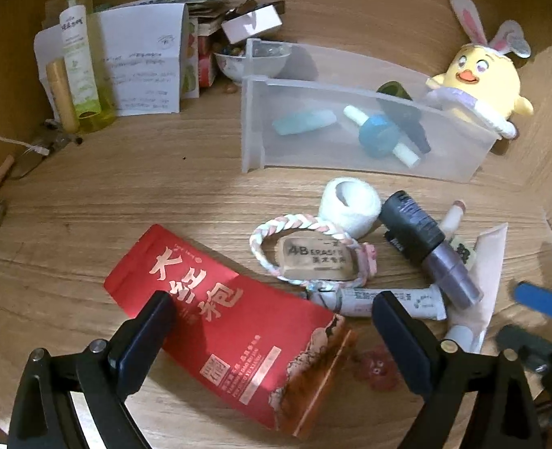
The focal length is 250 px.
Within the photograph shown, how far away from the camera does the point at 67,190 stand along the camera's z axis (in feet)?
0.55

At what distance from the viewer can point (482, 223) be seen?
7.45 inches

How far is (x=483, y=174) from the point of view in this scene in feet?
0.83

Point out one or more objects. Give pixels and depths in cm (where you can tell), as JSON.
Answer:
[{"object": "light wood-grain bench", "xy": [112, 205], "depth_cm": 16.1}, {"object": "braided cord bracelet", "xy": [294, 226]}, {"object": "flat foil pouch", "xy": [233, 327], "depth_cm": 10.2}]

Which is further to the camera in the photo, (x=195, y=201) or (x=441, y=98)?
(x=441, y=98)

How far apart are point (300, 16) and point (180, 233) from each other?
37.0 cm

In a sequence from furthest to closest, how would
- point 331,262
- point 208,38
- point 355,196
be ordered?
point 208,38 → point 355,196 → point 331,262

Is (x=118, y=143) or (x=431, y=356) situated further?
(x=118, y=143)

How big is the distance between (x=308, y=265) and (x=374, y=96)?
12.3 centimetres

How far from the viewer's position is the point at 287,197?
7.17 inches

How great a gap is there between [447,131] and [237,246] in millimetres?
200

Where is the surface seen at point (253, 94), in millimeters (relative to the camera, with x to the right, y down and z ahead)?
(-14, -82, 142)

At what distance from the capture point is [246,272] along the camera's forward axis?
0.14m

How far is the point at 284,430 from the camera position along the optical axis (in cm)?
7.4

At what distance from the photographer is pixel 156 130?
0.23 meters

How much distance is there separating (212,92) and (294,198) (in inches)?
8.72

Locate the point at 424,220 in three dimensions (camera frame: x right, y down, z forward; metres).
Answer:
(0.091, -0.003, 0.134)

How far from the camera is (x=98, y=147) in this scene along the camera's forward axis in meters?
0.21
